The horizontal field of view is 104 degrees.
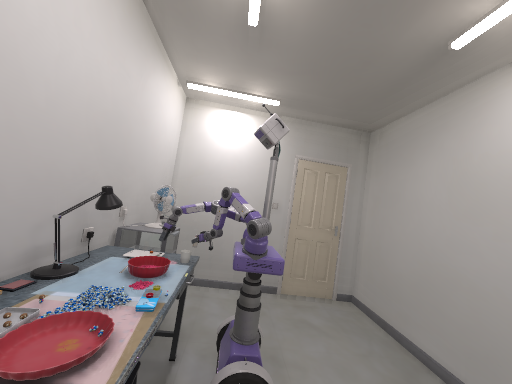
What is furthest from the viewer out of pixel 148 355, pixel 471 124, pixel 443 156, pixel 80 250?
pixel 443 156

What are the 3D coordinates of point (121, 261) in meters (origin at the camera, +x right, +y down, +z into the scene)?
(-0.829, 0.428, 1.241)

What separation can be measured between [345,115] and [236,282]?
108.58 inches

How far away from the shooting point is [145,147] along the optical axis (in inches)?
74.84

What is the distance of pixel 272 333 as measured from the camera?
1.968 meters

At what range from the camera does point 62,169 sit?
104.5 cm

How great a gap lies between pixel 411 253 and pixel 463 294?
54.5cm

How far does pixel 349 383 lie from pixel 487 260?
1.392m

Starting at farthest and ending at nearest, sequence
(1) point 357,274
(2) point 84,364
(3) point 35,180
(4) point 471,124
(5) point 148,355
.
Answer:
(1) point 357,274 → (4) point 471,124 → (5) point 148,355 → (3) point 35,180 → (2) point 84,364

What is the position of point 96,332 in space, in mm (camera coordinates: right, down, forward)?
(-490, 432, 619)

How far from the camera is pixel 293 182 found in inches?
117.30

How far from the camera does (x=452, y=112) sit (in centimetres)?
195.1

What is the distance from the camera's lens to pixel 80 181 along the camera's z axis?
3.862 ft

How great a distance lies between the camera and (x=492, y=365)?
1406 millimetres

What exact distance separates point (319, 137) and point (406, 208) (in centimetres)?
148.4

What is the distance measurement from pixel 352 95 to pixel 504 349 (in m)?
2.416

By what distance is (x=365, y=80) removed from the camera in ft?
6.580

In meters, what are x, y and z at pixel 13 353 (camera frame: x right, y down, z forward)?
(-0.612, 0.408, 0.508)

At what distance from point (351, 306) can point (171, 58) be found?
3.822 metres

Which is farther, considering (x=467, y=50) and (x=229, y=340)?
(x=467, y=50)

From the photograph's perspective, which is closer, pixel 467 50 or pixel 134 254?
pixel 134 254

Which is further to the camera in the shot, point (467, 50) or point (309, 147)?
point (309, 147)

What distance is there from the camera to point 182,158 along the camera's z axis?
2838 mm
